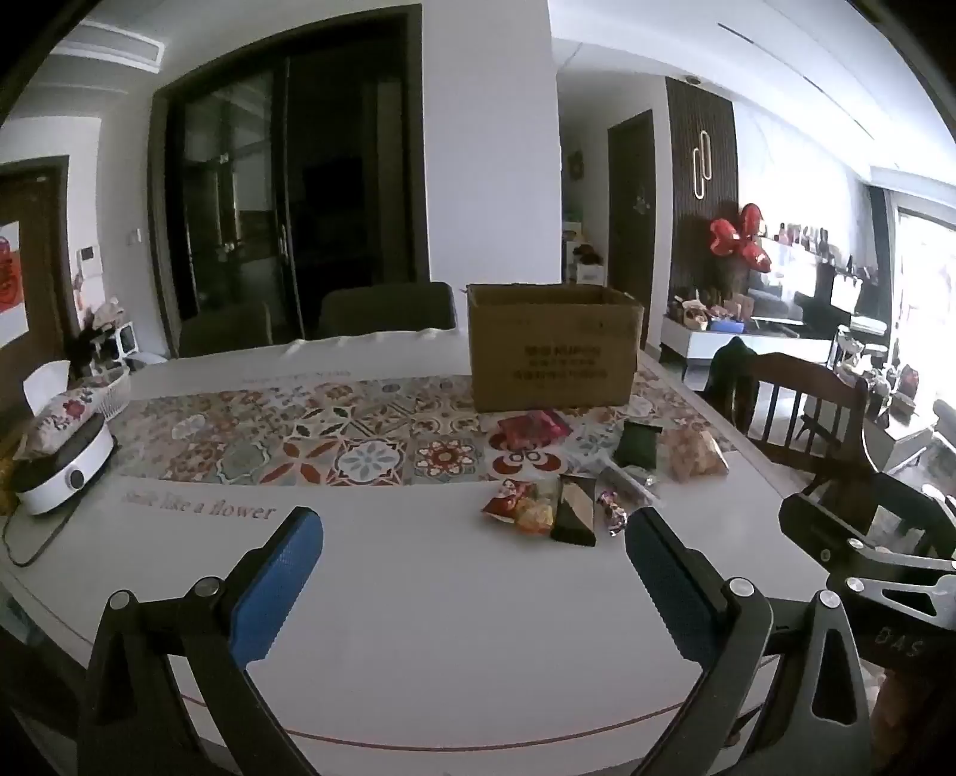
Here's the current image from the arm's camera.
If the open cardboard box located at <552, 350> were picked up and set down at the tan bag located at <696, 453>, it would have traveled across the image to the right.
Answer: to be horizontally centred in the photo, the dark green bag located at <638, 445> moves left.
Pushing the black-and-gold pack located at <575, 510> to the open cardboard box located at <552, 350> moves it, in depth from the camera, farther
